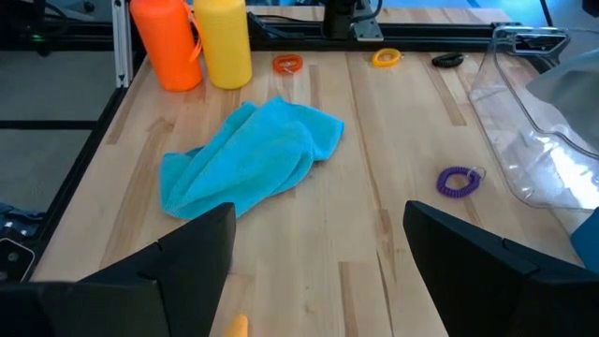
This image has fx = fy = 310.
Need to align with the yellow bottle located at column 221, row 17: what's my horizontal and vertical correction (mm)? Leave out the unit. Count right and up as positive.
(-115, 100)
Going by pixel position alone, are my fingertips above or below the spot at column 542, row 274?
Above.
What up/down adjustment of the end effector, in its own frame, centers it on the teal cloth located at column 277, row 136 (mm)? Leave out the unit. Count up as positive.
-42
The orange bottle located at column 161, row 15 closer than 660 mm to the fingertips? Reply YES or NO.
YES.
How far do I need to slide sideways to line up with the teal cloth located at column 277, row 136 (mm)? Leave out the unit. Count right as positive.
-37
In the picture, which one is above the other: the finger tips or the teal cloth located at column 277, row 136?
The teal cloth located at column 277, row 136.
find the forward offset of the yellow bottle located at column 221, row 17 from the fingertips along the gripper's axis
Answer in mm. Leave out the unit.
358
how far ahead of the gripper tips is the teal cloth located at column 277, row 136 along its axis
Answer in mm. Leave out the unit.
273
